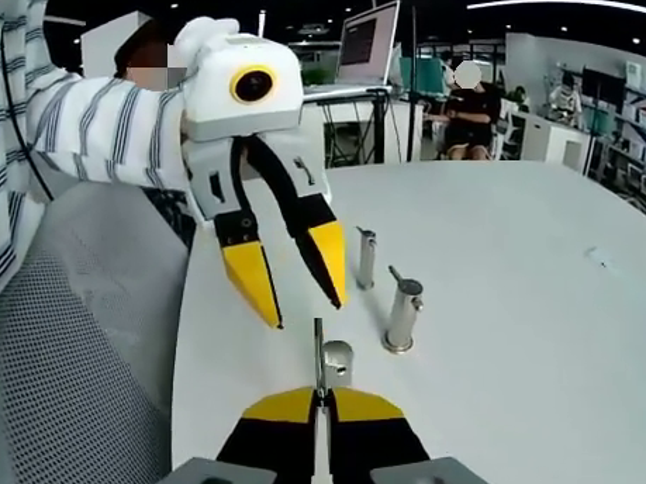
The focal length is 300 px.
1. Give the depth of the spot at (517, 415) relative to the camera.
Approximately 0.165 m.
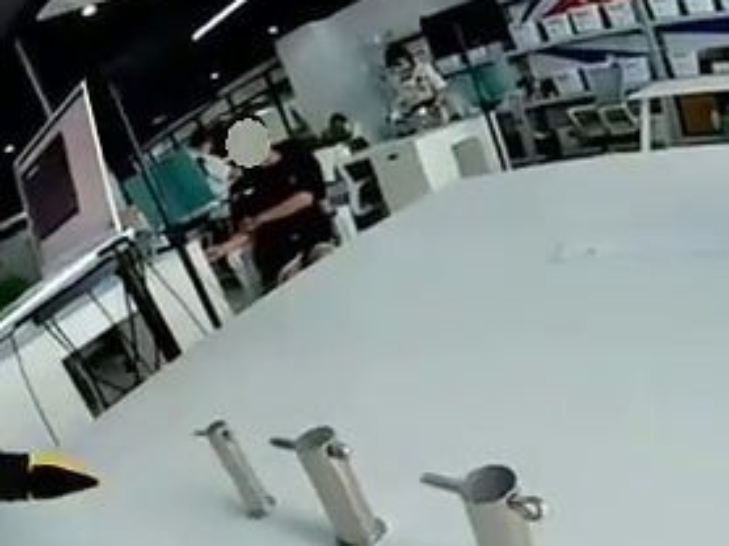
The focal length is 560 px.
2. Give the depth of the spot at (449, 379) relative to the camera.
Approximately 0.382 m.
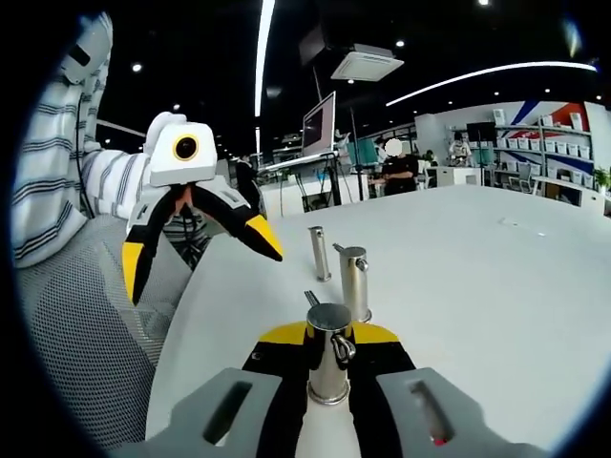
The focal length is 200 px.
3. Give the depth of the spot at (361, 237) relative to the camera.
Approximately 0.351 m.
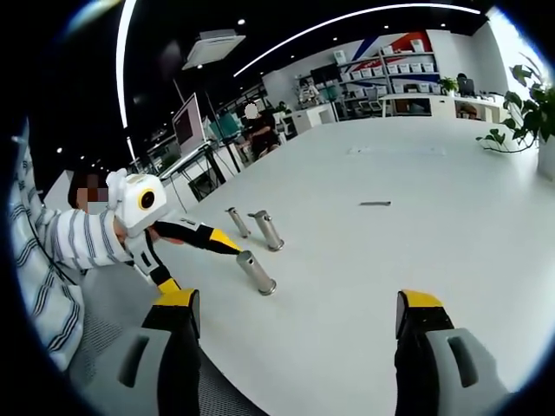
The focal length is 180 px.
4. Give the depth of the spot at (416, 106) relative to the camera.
Approximately 3.191 m.
